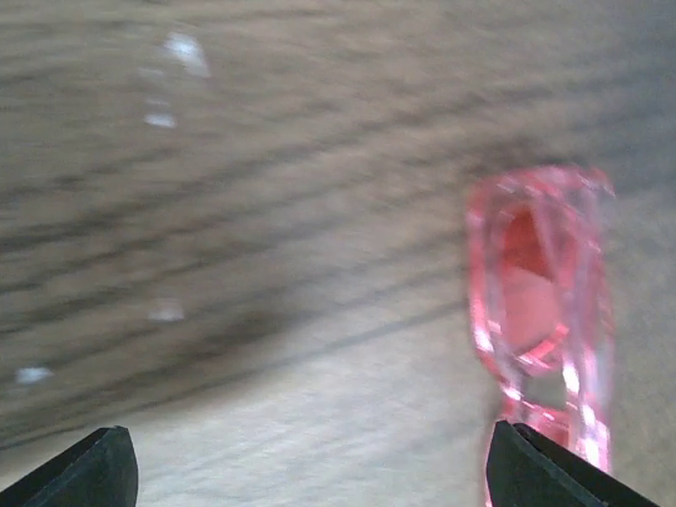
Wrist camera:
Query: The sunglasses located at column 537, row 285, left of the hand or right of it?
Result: Right.
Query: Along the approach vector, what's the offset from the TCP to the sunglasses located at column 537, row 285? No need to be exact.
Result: 8 cm.
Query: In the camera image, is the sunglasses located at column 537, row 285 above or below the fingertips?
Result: Above.
